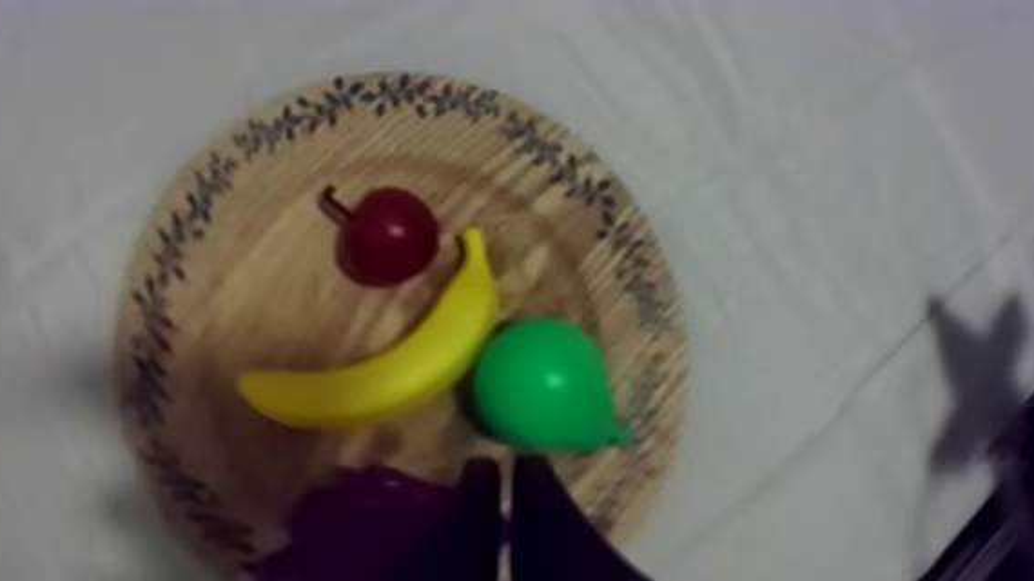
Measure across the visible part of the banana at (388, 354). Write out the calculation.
True span ≈ 13.3 cm
Endpoints: (282, 422), (494, 288)
Span in pixels = √((494 − 282)² + (422 − 288)²) = 251 px
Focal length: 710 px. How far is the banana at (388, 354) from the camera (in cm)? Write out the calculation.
Distance from the camera = focal length × true span ÷ span in pixels = 710 × 13.3 ÷ 251 = 37.6 cm
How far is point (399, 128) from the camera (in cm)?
39.3
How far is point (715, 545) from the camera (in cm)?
41.3
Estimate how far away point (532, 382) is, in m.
0.343
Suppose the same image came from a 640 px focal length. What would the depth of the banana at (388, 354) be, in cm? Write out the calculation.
Distance from the camera = focal length × true span ÷ span in pixels = 640 × 13.3 ÷ 251 = 33.9 cm
